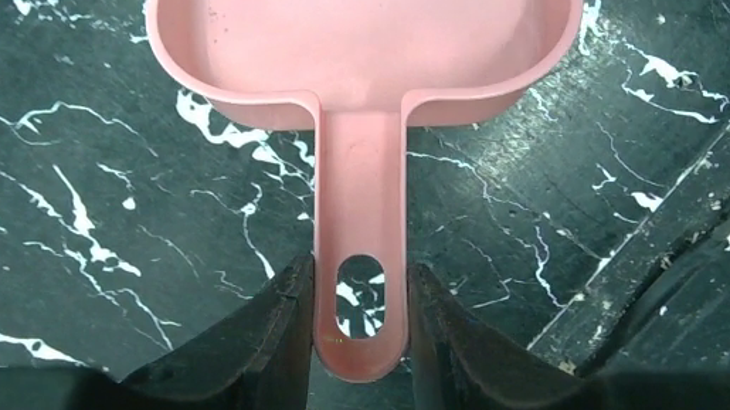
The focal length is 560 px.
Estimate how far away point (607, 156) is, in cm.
24.2
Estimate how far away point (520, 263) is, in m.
0.257
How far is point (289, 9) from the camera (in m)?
0.178
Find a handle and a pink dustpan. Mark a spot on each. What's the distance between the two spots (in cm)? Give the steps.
Handle: at (360, 146), depth ≈ 15.5 cm
Pink dustpan: at (355, 0), depth ≈ 17.6 cm
Gap in the image plane ≈ 4.9 cm
Depth gap = 17.6 - 15.5 = 2.1 cm
Straight-line distance = sqrt(gap in the image plane^2 + depth gap^2) = sqrt(4.9^2 + 2.1^2) = 5.3 cm
